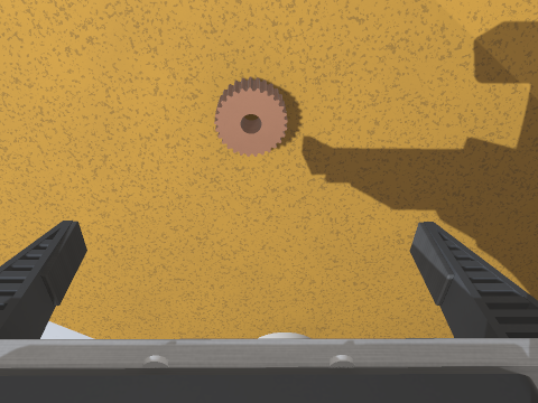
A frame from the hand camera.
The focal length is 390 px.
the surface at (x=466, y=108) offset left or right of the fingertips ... right: 0.149 m
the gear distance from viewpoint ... 0.261 m
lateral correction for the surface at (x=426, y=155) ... right: 0.130 m
